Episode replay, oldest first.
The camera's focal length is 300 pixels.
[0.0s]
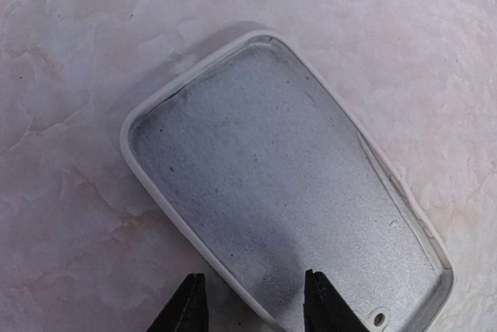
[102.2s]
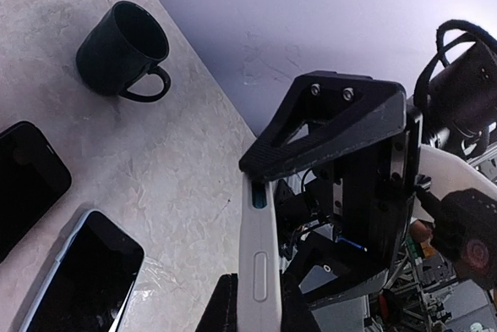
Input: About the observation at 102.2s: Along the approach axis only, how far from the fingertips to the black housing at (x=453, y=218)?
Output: 0.027 m.
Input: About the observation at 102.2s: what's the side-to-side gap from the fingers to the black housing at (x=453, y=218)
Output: Right 0.097 m.
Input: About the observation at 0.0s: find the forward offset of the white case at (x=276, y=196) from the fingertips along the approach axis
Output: 0.025 m.
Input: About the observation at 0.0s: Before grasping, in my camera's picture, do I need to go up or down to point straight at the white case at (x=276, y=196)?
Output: Up.
